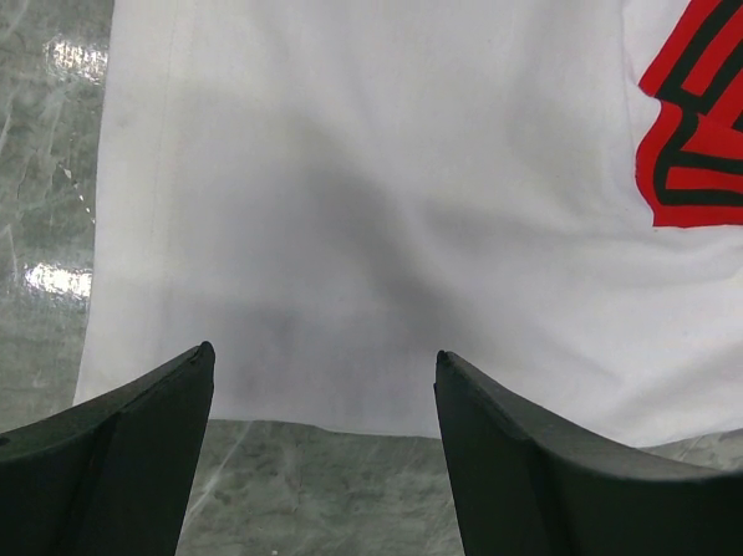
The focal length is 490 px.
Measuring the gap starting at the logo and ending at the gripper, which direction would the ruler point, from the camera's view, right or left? Left.
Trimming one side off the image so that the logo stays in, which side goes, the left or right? Left.
